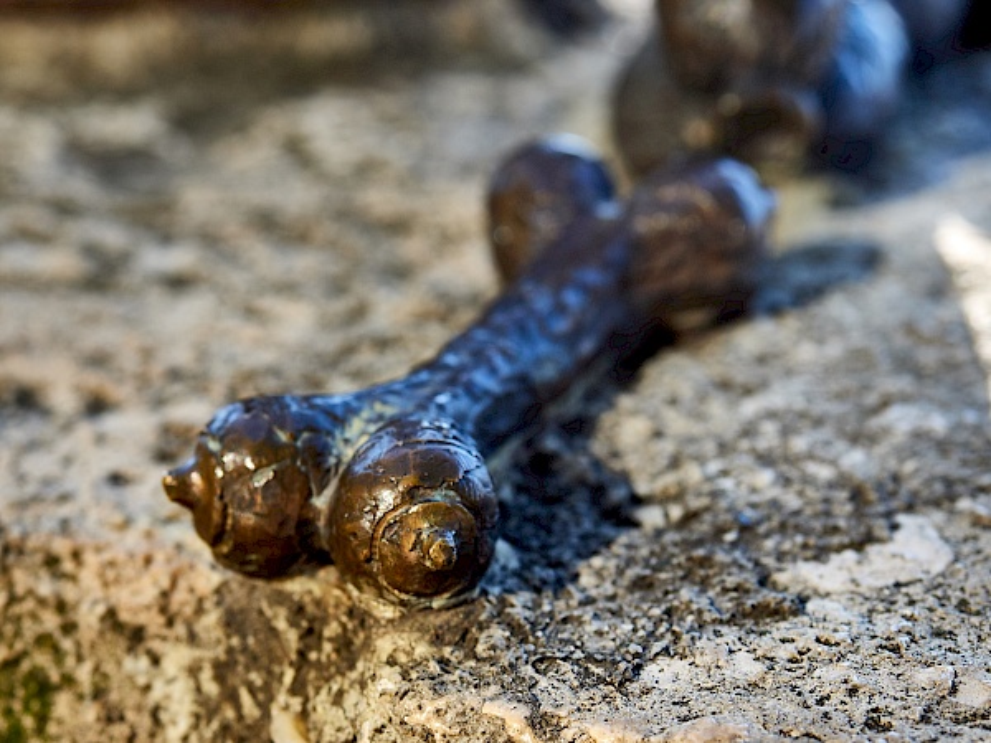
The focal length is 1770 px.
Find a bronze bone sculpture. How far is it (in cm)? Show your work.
Position in the image: (476, 385)
Edges: (233, 568), (744, 167)
Apparent size = √((744 - 233)² + (568 - 167)²) = 650 px
Actual size ≈ 8.5 cm
Depth = focal length × actual size / apparent size = 1770 × 8.5 / 650 = 23.1 cm
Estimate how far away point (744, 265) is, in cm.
27.4
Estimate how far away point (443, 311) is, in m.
0.29
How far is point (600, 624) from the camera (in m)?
0.22
